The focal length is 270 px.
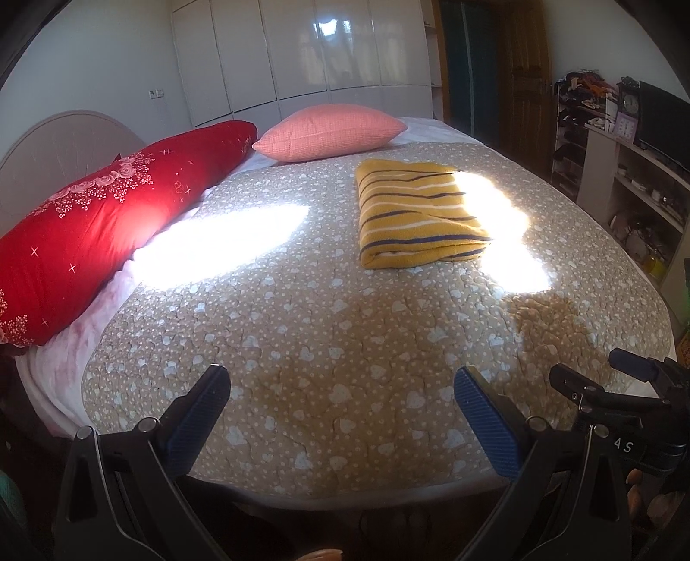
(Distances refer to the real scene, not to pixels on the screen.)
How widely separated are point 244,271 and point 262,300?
75mm

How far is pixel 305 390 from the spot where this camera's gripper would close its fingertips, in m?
0.097

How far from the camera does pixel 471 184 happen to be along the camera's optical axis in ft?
1.051

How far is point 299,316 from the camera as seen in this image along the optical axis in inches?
10.54

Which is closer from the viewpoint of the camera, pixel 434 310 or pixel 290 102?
pixel 434 310

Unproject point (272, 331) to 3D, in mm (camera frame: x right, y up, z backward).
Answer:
(-70, -43, -259)

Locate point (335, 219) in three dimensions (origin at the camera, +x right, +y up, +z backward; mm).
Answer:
(-10, 110, -413)

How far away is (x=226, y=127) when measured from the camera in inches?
34.19

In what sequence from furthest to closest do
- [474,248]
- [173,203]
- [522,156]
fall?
1. [522,156]
2. [173,203]
3. [474,248]

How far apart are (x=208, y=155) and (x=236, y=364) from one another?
709 mm

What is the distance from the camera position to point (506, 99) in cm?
205.3

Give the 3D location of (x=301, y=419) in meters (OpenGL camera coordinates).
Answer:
(-0.032, -0.103, -0.190)

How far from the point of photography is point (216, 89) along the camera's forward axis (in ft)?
5.325

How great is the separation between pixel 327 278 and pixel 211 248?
234 millimetres

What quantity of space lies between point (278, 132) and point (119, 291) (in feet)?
1.837

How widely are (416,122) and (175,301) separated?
128.4 cm

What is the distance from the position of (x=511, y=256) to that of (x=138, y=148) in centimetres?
204.8

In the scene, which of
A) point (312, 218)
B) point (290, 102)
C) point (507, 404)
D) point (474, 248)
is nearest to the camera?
point (507, 404)

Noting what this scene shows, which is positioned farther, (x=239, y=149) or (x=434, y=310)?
(x=239, y=149)

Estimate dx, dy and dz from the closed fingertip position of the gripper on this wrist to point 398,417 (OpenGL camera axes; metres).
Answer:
(0.043, -0.064, -0.053)

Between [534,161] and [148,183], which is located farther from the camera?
[534,161]

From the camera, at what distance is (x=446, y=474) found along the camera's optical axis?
14.7 cm

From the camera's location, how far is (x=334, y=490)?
0.495 ft

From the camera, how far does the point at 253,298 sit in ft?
0.982

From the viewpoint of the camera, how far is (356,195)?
0.475 metres

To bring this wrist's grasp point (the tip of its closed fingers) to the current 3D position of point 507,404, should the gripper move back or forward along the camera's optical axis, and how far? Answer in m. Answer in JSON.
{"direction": "back", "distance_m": 0.059}

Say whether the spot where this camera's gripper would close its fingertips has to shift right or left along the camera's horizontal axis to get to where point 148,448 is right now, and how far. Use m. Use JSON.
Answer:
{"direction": "left", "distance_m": 0.054}
